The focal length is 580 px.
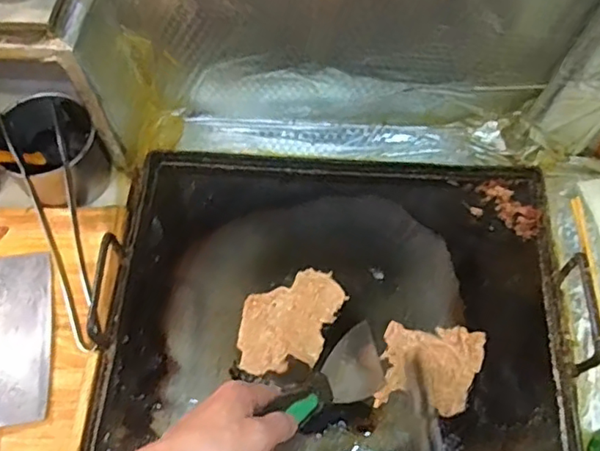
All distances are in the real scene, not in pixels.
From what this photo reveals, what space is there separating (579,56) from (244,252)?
0.412 metres

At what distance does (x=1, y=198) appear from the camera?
718 millimetres

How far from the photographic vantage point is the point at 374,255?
67.7 centimetres

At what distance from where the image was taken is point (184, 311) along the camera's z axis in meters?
0.651

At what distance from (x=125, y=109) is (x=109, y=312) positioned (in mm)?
245

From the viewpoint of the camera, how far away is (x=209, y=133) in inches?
30.49

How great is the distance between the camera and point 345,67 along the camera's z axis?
69.7cm

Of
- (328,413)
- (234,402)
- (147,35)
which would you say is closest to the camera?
(234,402)

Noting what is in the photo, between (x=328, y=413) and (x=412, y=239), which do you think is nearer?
(x=328, y=413)

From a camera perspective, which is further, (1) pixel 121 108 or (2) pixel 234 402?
(1) pixel 121 108

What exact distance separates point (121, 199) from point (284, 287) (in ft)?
0.766

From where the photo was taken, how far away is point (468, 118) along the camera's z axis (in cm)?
75.3

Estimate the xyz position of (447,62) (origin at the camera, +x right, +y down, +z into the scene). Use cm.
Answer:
(17.0, -18.8, 67.1)

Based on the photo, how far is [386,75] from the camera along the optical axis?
2.300ft

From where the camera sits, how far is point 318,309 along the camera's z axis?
64.9 cm

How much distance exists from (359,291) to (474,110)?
0.279 meters

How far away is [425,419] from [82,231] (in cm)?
42.6

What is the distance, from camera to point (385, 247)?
0.676 metres

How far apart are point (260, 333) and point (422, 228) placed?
221mm

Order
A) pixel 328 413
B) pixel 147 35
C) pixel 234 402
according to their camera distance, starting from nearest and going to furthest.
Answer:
pixel 234 402 < pixel 328 413 < pixel 147 35

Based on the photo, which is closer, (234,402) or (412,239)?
(234,402)

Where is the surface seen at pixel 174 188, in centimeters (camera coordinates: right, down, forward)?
(-19.3, -5.7, 89.1)

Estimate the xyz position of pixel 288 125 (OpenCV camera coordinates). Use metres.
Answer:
(-0.015, -0.133, 0.772)
